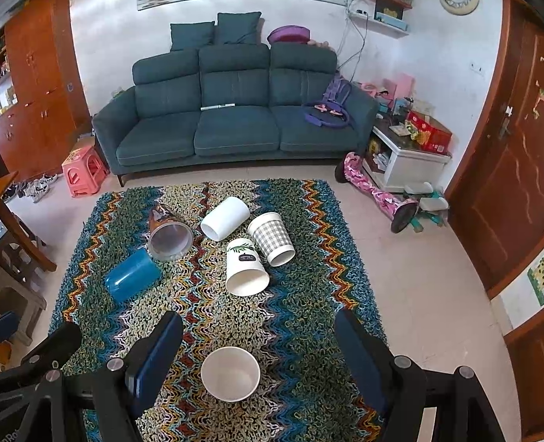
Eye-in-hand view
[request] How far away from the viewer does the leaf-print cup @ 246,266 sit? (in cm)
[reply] About 37.0 cm.
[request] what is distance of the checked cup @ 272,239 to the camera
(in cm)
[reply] That's 43.5 cm.
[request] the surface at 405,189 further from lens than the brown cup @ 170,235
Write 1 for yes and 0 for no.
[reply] 1
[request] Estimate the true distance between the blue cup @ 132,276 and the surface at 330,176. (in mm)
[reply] Around 1605 mm, point to point.
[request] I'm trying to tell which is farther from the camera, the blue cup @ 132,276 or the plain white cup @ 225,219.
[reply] The plain white cup is further away.
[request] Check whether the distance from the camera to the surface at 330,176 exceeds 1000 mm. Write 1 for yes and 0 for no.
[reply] 1
